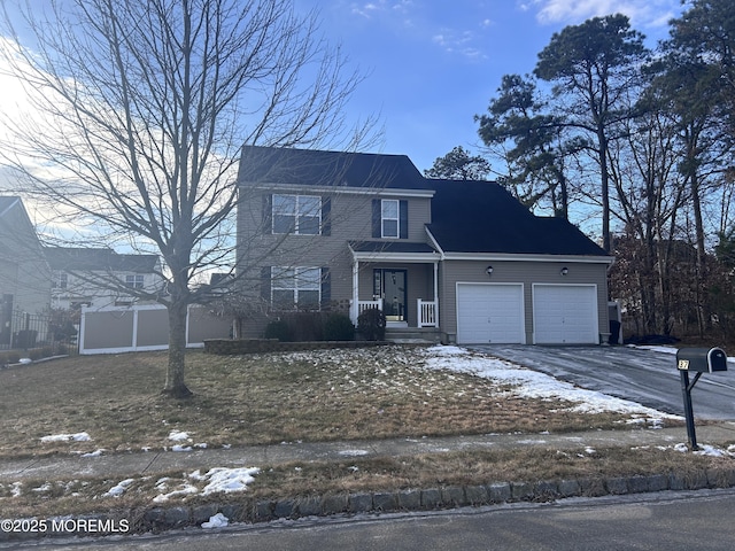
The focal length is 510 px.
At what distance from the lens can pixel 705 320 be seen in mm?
21000

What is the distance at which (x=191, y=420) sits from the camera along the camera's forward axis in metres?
7.63

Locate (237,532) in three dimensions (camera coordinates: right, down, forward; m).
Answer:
(-1.07, 2.10, 4.18)

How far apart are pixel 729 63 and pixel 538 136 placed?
27.1ft

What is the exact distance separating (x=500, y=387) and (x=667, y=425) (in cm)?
318

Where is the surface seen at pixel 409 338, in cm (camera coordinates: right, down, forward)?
(139, 208, 1697)

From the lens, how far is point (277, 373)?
11609mm

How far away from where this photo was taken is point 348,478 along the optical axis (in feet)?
16.6

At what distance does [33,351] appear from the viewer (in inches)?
623

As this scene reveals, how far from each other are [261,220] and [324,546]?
597 centimetres

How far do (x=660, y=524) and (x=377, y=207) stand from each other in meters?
15.3

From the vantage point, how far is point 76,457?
5.98 m

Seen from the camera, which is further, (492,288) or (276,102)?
(492,288)

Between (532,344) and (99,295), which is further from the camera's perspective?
(532,344)

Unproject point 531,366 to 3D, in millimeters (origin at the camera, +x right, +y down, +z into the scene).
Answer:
(4014, 2239, 12508)

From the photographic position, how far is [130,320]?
1802cm

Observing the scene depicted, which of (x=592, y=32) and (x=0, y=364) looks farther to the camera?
(x=592, y=32)

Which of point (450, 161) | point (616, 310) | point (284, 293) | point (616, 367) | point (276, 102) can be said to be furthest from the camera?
point (450, 161)

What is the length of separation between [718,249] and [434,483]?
56.5 feet

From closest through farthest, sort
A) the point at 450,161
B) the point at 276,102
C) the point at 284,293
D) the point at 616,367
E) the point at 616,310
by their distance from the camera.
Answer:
1. the point at 276,102
2. the point at 616,367
3. the point at 284,293
4. the point at 616,310
5. the point at 450,161

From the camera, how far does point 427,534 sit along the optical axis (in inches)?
161

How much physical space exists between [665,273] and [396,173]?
12.3 m

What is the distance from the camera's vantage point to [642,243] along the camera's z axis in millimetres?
22828
